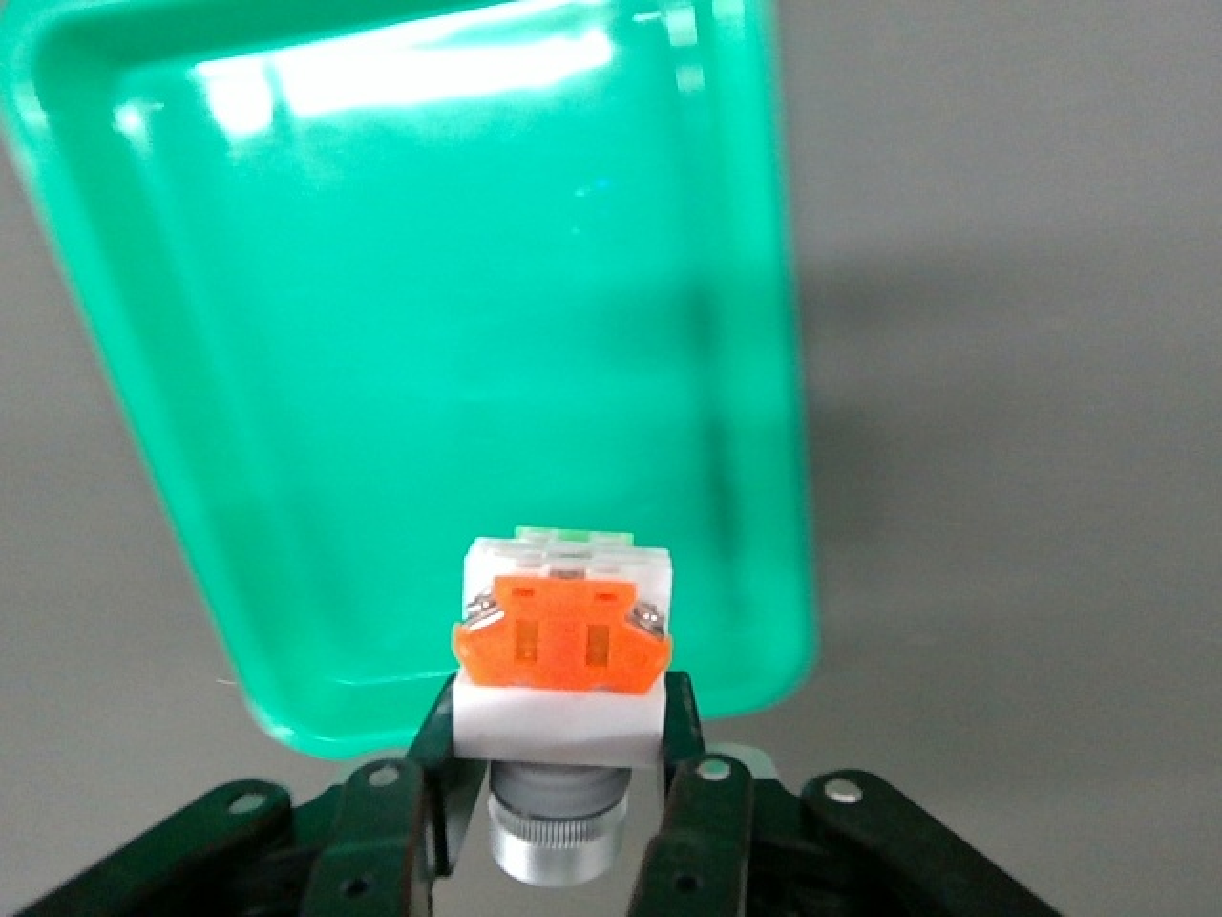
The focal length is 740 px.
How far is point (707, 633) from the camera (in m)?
0.364
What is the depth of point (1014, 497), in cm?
33.8
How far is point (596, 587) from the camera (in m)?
0.132
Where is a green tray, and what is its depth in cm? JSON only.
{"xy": [380, 344], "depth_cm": 31.2}
